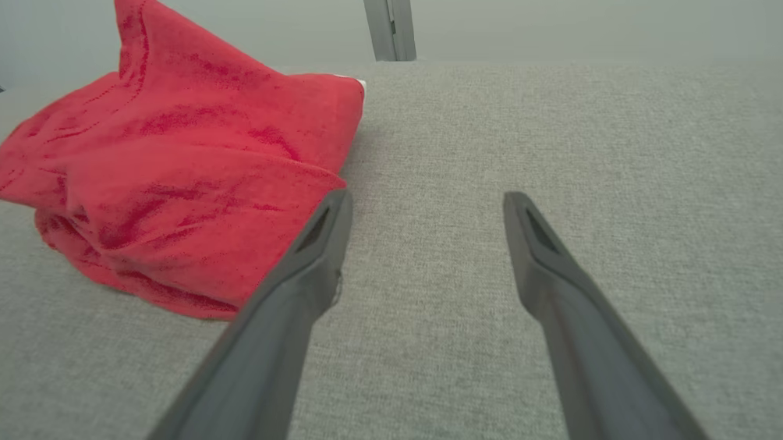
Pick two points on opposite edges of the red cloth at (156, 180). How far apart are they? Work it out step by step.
Actual span ≈ 13.5 cm
Edges: (85, 275), (250, 57)
Span in pixels = √((250 − 85)² + (275 − 57)²) = 273 px
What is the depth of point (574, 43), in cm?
61.6
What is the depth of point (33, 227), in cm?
23.6
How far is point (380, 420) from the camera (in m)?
0.137
